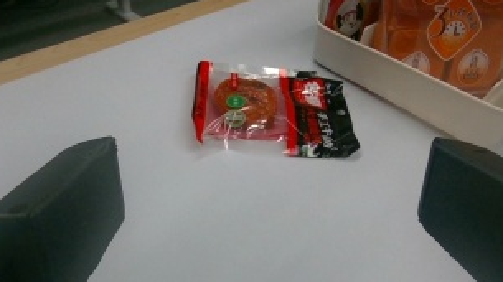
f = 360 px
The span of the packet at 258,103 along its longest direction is fifteen centimetres.
